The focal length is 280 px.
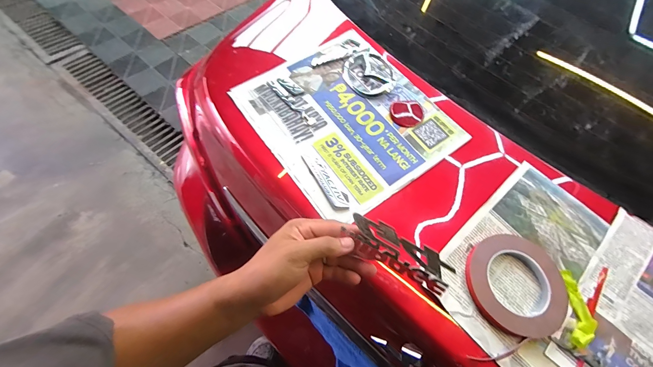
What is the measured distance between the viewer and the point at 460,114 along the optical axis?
49.1 centimetres

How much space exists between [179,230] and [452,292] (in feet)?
5.05

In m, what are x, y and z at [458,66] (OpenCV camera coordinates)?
(0.244, -0.218, 0.528)

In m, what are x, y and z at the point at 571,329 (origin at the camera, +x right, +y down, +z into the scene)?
(0.302, 0.180, 0.350)

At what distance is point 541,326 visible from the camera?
1.131ft

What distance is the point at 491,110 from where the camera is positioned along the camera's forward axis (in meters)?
0.50

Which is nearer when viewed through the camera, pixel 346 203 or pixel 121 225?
pixel 346 203

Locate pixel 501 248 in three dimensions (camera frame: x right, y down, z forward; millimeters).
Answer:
(237, 88, 385)

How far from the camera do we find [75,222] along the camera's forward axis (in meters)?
1.62

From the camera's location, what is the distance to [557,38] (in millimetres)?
490

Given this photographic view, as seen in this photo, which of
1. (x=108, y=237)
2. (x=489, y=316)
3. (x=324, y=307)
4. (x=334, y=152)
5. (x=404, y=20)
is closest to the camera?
(x=489, y=316)

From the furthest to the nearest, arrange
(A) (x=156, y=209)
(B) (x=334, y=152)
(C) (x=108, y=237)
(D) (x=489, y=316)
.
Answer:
(A) (x=156, y=209) > (C) (x=108, y=237) > (B) (x=334, y=152) > (D) (x=489, y=316)

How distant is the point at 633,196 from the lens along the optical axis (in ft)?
1.48

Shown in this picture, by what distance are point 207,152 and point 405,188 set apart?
1.486 ft

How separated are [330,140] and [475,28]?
35.8 centimetres

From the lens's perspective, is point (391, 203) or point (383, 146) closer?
point (391, 203)

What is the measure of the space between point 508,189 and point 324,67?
1.235 ft

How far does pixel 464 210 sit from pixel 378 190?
12.8 cm

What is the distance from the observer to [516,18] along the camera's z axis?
0.51m

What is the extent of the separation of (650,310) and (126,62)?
289.1cm

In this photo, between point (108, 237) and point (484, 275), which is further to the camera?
point (108, 237)

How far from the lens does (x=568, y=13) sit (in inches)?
19.44

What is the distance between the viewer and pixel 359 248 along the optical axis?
315 millimetres
